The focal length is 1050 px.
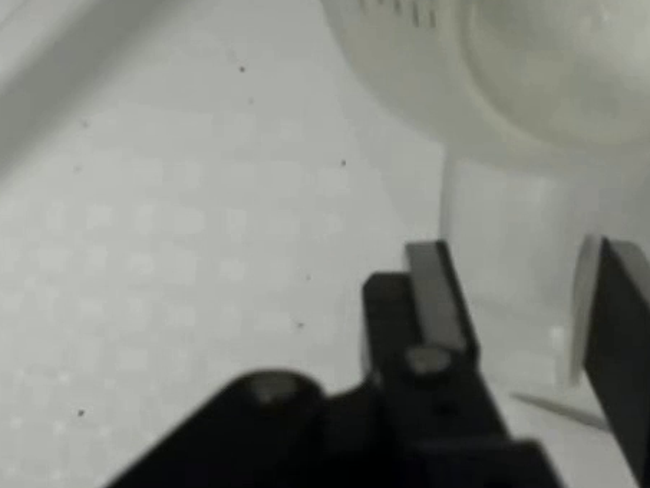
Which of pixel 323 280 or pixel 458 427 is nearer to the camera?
pixel 458 427

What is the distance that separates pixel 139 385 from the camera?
281mm

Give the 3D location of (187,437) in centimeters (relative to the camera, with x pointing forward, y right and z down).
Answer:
(11.4, -1.5, 2.1)

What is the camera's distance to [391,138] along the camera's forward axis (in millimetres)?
270

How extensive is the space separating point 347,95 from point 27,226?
9.5cm

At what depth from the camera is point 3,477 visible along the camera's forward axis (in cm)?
28.8

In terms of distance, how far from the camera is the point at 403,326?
145mm

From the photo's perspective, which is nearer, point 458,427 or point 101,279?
point 458,427

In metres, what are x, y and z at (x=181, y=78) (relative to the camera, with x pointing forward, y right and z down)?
(0.281, -0.039, -0.045)

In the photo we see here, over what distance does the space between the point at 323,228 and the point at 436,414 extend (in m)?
0.15

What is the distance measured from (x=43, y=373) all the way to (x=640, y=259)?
0.18 meters

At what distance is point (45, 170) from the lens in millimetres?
288

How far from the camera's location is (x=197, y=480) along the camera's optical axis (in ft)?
0.35

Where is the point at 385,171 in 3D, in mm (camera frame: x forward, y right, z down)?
(269, 15, -19)

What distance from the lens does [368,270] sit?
27.0 cm

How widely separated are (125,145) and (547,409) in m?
0.13

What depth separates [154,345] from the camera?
28.0cm

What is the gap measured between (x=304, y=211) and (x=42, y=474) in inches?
3.96

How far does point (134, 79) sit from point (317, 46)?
5.1 centimetres

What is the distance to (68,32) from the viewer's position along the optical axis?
0.27 meters

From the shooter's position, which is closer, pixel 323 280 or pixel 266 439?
pixel 266 439
